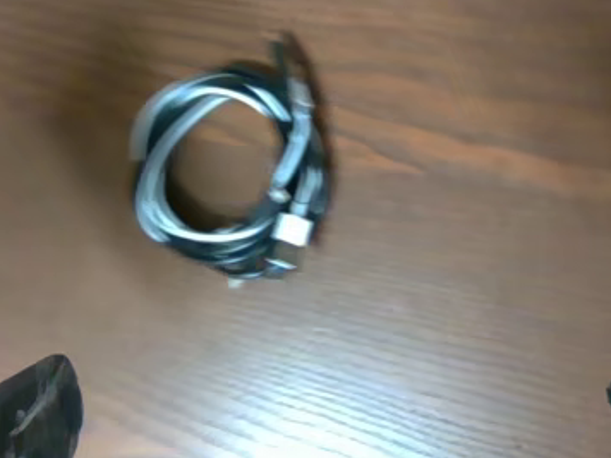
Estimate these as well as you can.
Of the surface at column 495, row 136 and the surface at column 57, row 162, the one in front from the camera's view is the surface at column 495, row 136.
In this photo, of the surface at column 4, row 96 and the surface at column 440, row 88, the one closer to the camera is the surface at column 440, row 88.
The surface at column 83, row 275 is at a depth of 35.4 cm.
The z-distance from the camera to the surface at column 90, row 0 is 37.0 cm.
